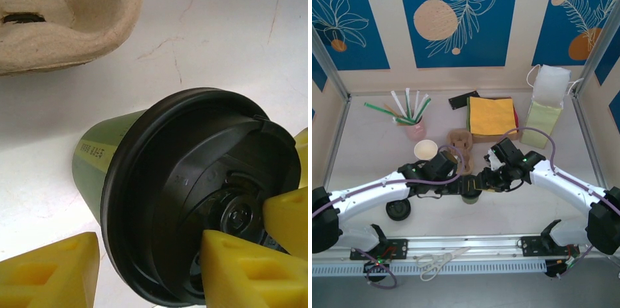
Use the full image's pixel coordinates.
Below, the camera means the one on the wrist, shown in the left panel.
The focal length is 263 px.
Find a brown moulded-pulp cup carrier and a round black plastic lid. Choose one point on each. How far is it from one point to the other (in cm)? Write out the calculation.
Brown moulded-pulp cup carrier: at (30, 29), depth ≈ 10.9 cm
Round black plastic lid: at (197, 195), depth ≈ 8.9 cm
Gap in the image plane ≈ 9.3 cm
Depth gap = 10.9 − 8.9 = 2.0 cm
Total distance = √(gap in the image plane² + depth gap²) = √(9.3² + 2.0²) = 9.5 cm
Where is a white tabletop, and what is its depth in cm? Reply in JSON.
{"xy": [250, 42], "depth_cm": 26.2}
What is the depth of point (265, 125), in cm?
9.4
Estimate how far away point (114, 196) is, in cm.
9.0
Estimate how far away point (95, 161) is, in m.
0.129
